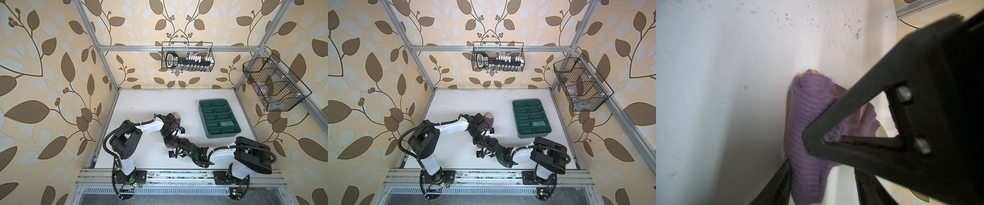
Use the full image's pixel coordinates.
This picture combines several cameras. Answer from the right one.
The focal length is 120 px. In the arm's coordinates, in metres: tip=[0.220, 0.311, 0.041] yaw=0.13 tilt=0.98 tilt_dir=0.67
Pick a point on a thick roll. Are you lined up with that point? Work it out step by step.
Thick roll: at (806, 115)
Where the gripper would land if it went straight down: (822, 165)
Offset right in the picture ≈ -0.016 m
Offset up in the picture ≈ 0.040 m
Picture right, in the arm's axes = (cos(yaw), sin(yaw)) = (cos(0.13), sin(0.13)) = (0.992, 0.130)
Picture up, in the arm's axes = (-sin(yaw), cos(yaw)) = (-0.130, 0.992)
Move = offset right × picture right + offset up × picture up = -0.016 × (0.992, 0.130) + 0.040 × (-0.130, 0.992) = (-0.021, 0.038) m
Target = tip + move = (0.220, 0.311) + (-0.021, 0.038) = (0.199, 0.349) m
Distance to move = √((-0.021)² + 0.038²) = 0.043 m
Lined up (within 0.02 m)? 0.043 ≥ 0.02, so no
